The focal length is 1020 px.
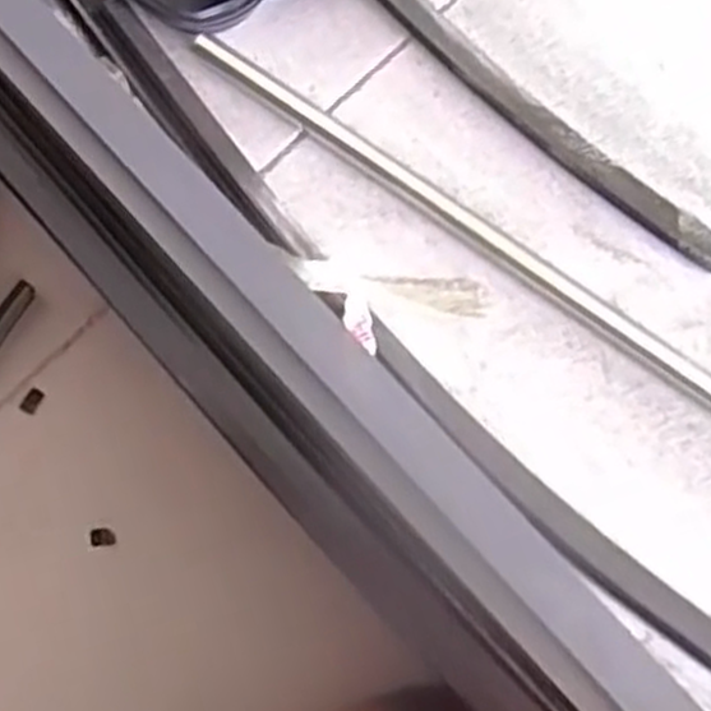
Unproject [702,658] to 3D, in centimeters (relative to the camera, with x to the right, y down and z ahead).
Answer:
(22.5, 19.5, 77.1)

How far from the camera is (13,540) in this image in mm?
717

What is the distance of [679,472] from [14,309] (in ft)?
1.609

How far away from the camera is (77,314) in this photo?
73.7 centimetres

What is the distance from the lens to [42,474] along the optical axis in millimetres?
726

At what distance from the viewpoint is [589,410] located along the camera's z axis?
31.16 inches

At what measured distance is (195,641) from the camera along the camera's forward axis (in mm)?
737

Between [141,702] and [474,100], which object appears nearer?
[141,702]

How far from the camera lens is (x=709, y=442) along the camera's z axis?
0.801m

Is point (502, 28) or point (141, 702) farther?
point (502, 28)

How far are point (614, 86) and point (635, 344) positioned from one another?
0.666 ft

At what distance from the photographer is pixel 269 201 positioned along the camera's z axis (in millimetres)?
756

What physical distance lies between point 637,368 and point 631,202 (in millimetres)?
125

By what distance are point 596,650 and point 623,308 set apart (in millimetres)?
397

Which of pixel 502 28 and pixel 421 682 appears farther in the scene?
pixel 502 28

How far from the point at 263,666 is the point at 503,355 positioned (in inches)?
10.91

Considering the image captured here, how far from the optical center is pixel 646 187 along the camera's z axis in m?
0.821

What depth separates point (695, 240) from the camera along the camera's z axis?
0.813 metres

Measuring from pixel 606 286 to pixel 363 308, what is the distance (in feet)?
0.607

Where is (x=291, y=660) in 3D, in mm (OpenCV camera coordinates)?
(-47, 204, 740)

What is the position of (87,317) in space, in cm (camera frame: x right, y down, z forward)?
(-19.7, -2.7, 73.9)
